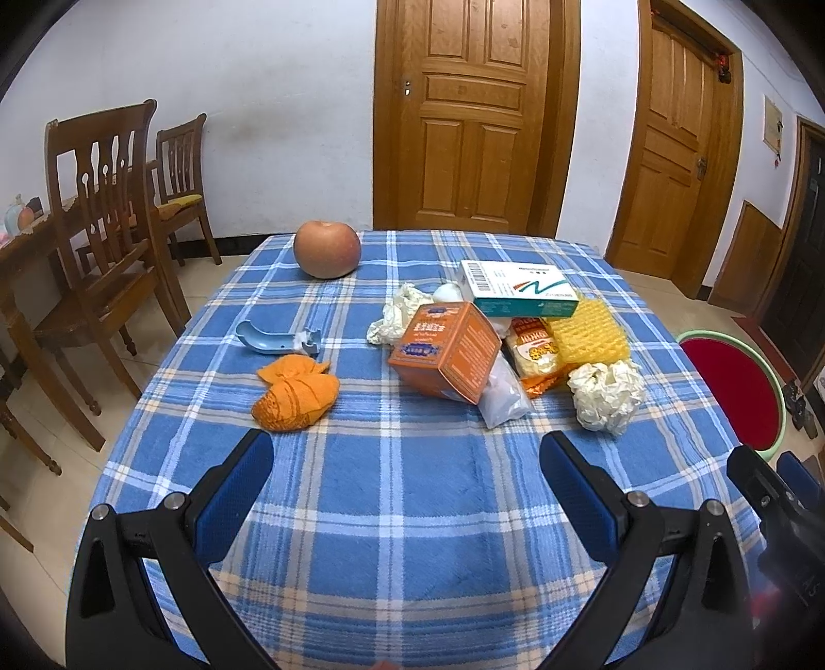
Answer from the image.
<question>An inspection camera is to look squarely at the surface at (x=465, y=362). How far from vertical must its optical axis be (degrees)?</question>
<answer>63 degrees</answer>
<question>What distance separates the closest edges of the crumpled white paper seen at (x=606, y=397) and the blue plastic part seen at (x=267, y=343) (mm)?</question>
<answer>183mm</answer>
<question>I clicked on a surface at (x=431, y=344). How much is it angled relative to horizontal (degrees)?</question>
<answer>39 degrees</answer>
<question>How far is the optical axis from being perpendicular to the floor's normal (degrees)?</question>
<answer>39 degrees</answer>
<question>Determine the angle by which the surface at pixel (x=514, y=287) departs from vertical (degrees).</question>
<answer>82 degrees</answer>
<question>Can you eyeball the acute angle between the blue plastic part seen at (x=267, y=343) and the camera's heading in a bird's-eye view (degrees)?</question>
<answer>89 degrees</answer>
